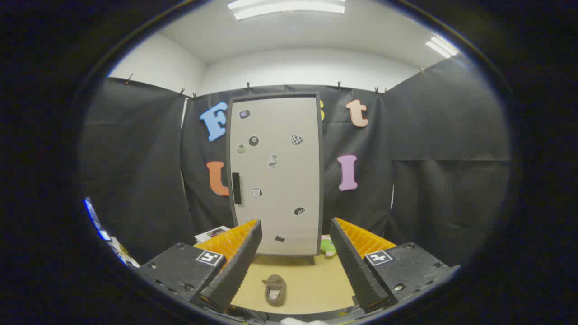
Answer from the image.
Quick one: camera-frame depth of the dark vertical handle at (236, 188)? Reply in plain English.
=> Relative to the camera, the dark vertical handle at (236, 188) sits at a depth of 0.568 m.
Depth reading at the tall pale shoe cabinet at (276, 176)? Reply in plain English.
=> The tall pale shoe cabinet at (276, 176) sits 0.562 m from the camera.
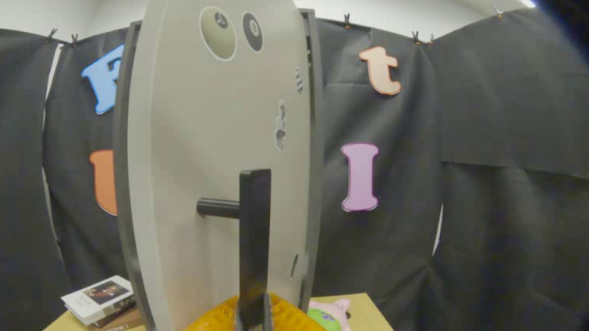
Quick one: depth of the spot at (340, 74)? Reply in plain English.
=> Relative to the camera, the spot at (340, 74) sits at a depth of 1.038 m.
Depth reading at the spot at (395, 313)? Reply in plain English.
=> The spot at (395, 313) sits 1.087 m from the camera.
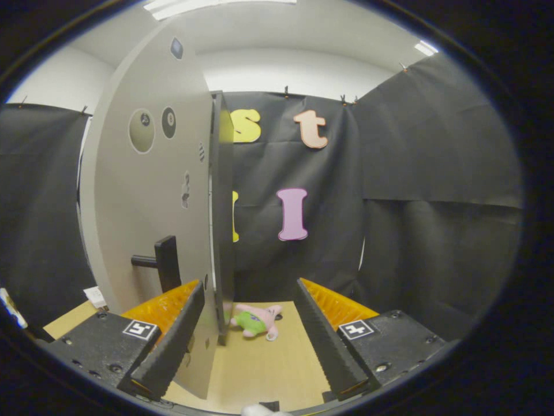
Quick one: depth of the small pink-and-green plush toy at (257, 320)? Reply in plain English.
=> Relative to the camera, the small pink-and-green plush toy at (257, 320) sits at a depth of 0.614 m.
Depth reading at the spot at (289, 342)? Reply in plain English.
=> The spot at (289, 342) sits 0.565 m from the camera.
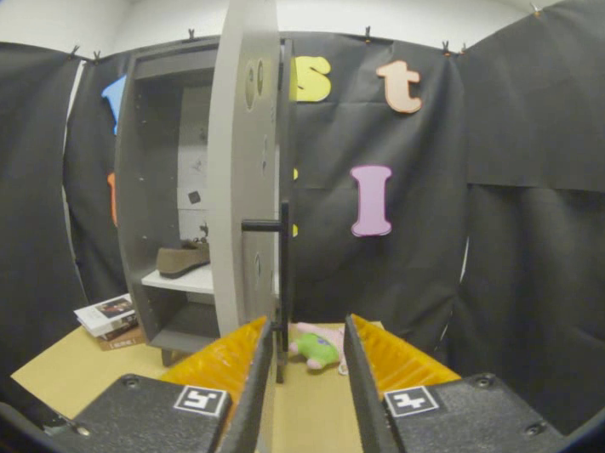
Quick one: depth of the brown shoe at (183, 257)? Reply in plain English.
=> Relative to the camera, the brown shoe at (183, 257) sits at a depth of 0.649 m.
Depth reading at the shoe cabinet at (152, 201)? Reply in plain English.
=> The shoe cabinet at (152, 201) sits 0.666 m from the camera.
